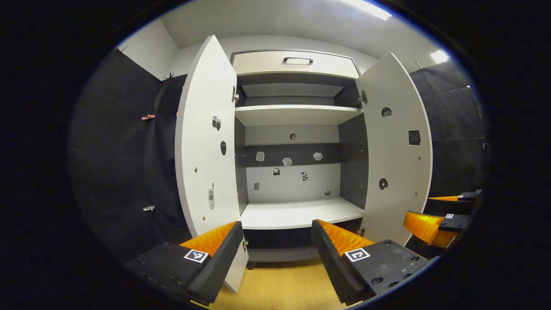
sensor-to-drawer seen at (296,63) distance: 43.8 cm
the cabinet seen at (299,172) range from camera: 63.3 cm
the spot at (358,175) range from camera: 51.7 cm
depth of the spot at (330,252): 6.5 cm
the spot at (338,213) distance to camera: 47.0 cm
